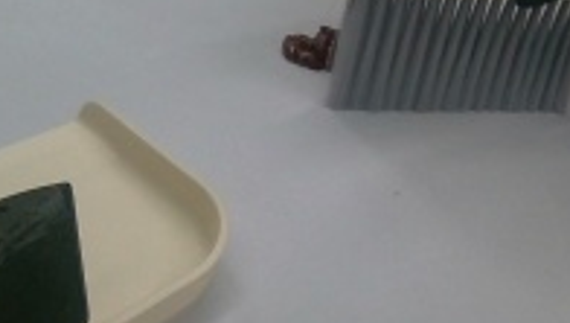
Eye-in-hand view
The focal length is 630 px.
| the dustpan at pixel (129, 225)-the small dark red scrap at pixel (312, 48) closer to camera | dustpan |
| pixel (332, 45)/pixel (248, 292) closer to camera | pixel (248, 292) |
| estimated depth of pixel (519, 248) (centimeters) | 26.4 |
